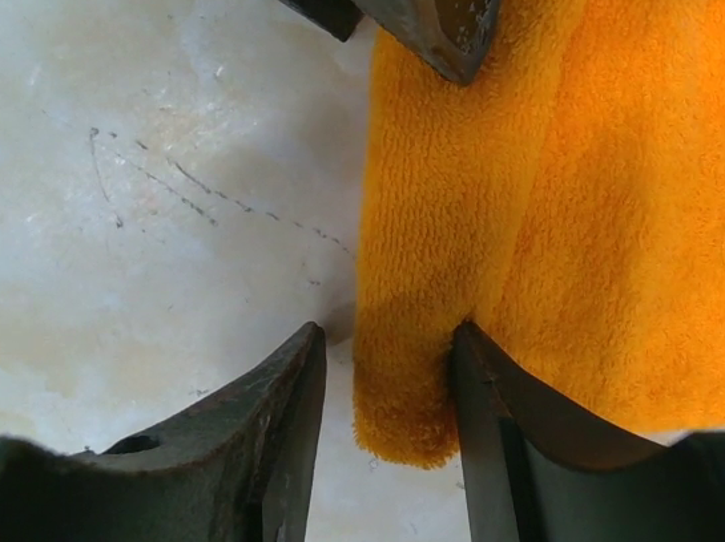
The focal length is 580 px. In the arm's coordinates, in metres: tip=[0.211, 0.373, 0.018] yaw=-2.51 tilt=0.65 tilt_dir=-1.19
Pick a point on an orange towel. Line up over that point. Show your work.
Orange towel: pixel (677, 201)
Spot straight below the gripper: (390, 331)
Gap right in the image ~ 0.070 m
Gap up in the image ~ 0.034 m
Image right, in the arm's axes = (cos(yaw), sin(yaw)) = (cos(-2.51), sin(-2.51)) = (-0.807, -0.590)
Image up, in the arm's axes = (-sin(yaw), cos(yaw)) = (0.590, -0.807)
Move = gap right * image right + gap up * image up = 0.070 * (-0.807, -0.590) + 0.034 * (0.590, -0.807) = (-0.036, -0.069) m
Target = tip + move = (0.211, 0.373) + (-0.036, -0.069) = (0.175, 0.304) m
Distance to move = sqrt((-0.036)**2 + (-0.069)**2) = 0.078 m
Lined up already (within 0.02 m)? 0.078 >= 0.02, so no
